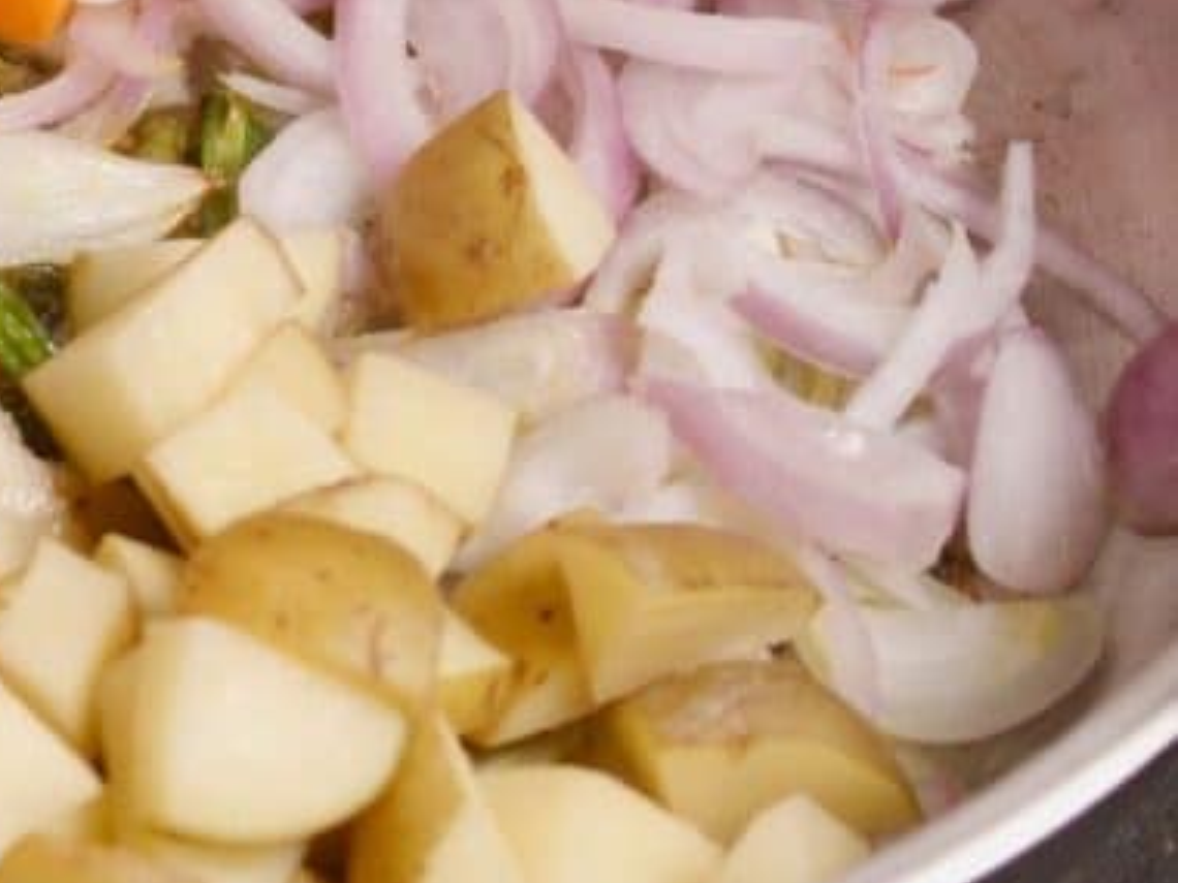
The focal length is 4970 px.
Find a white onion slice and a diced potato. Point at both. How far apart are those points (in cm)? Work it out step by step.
White onion slice: pixel (819, 472), depth ~ 49.4 cm
Diced potato: pixel (757, 748), depth ~ 45.2 cm
Gap in the image plane ~ 2.4 cm
Depth gap = 49.4 - 45.2 = 4.2 cm
Straight-line distance = sqrt(gap in the image plane**2 + depth gap**2) = sqrt(2.4**2 + 4.2**2) = 4.8 cm
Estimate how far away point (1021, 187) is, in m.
0.527
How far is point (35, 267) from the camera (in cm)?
53.5
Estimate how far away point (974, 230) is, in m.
0.532
